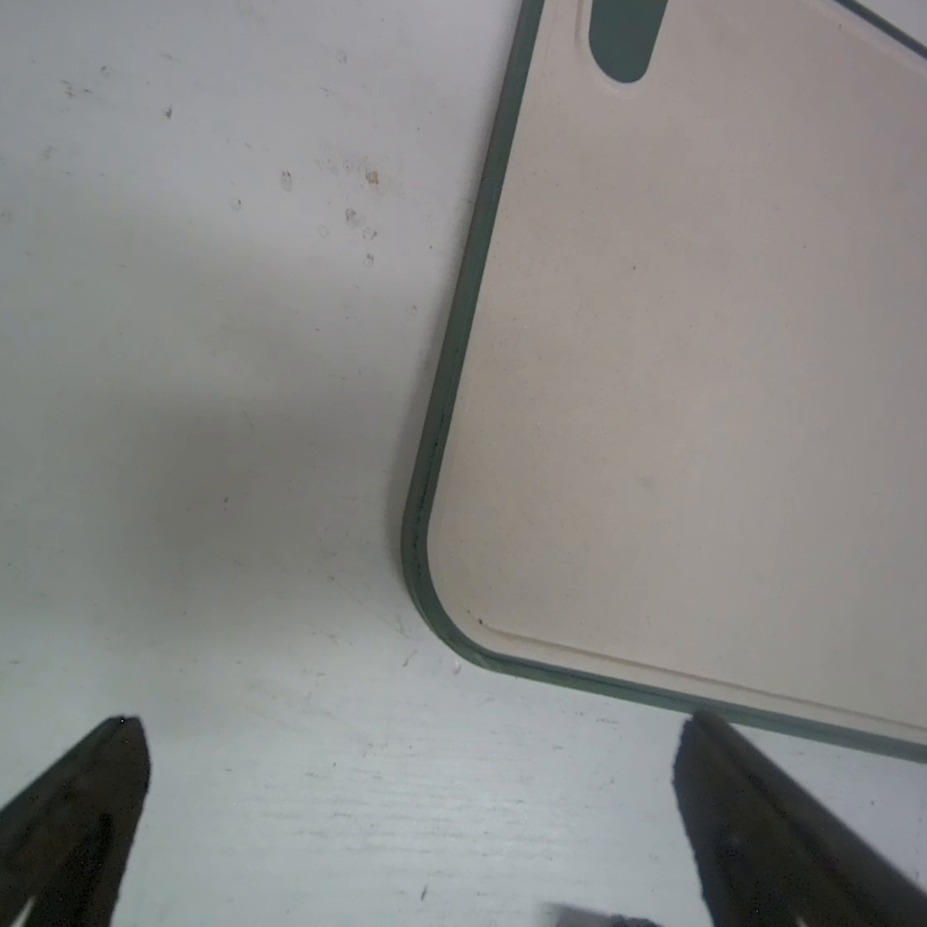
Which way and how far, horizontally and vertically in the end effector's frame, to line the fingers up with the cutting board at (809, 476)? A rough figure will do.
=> Shift 6 in right and 1 in down.
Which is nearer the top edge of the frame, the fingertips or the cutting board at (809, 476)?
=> The cutting board at (809, 476) is closer to the top edge than the fingertips.
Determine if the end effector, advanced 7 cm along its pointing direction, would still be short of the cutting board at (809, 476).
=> Yes
